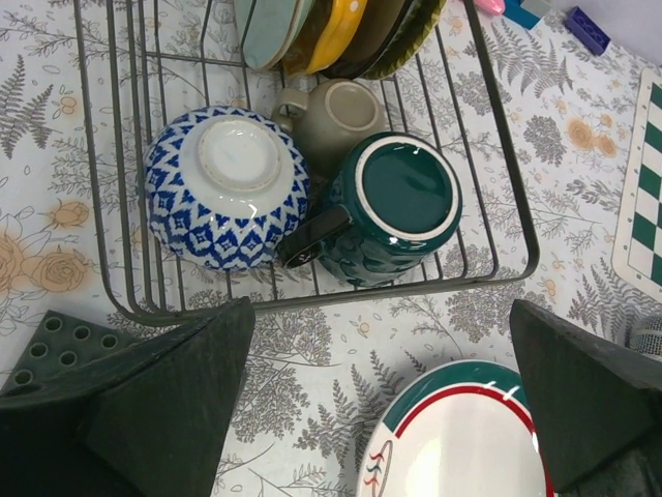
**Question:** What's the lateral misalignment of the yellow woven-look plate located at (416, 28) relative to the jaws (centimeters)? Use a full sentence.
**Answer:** The lateral shift required before the jaws line up with the yellow woven-look plate located at (416, 28) is 2.4cm to the right.

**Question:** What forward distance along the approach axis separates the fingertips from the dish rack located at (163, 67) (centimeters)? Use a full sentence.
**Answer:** The forward distance from the fingertips along the tool axis to the dish rack located at (163, 67) is 25.1cm.

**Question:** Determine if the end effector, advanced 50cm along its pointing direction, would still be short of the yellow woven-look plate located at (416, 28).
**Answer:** No.

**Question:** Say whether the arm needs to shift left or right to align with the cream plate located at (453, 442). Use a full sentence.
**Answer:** Relative to the end effector, the cream plate located at (453, 442) falls on the right.

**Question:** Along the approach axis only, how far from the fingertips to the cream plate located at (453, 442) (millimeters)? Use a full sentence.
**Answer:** The fingertips would draw level with the cream plate located at (453, 442) after a forward move of 31mm.

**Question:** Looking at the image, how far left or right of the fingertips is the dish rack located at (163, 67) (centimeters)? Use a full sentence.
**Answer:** Compared with the fingertips, the dish rack located at (163, 67) sits off to the side by 17.0cm to the left.

